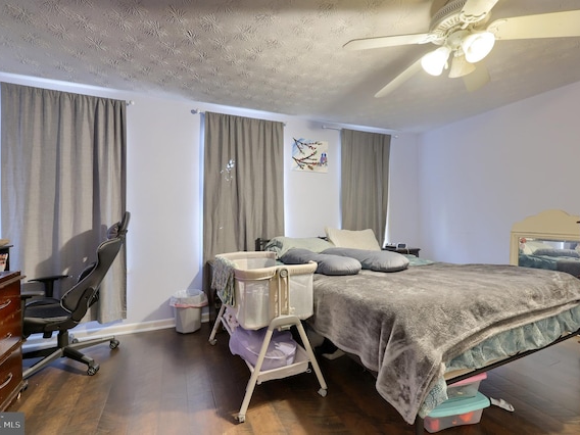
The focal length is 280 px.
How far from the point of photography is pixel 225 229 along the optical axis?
10.2 feet

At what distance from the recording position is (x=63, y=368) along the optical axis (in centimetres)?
204

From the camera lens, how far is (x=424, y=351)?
1.16m

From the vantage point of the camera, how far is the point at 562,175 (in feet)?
9.12

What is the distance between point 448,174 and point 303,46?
2.87 meters

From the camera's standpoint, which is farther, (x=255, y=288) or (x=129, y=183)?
(x=129, y=183)

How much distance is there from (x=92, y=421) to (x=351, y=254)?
2.09m

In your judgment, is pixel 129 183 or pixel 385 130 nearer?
pixel 129 183

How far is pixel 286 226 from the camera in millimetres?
3491

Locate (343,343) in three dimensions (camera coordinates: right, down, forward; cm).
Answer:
(30, 70, 156)

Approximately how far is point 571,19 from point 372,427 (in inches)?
88.8

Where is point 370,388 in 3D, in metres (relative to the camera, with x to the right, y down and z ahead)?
(0.53, 1.14, 1.87)

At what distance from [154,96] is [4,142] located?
1.32m

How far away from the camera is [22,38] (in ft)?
6.00

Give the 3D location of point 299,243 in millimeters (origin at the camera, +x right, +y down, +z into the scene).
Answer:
(100, 284, 3033)

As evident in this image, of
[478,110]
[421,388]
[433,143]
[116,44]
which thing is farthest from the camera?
[433,143]

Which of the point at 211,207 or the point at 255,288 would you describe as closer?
the point at 255,288

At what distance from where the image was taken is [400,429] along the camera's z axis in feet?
4.90

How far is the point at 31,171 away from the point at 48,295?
3.59ft

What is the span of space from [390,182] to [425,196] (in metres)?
0.58

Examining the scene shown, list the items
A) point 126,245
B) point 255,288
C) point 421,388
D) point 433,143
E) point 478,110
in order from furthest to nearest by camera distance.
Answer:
point 433,143 → point 478,110 → point 126,245 → point 255,288 → point 421,388

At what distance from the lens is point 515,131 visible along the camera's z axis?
123 inches

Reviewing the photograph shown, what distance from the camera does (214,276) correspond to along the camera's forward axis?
2230mm
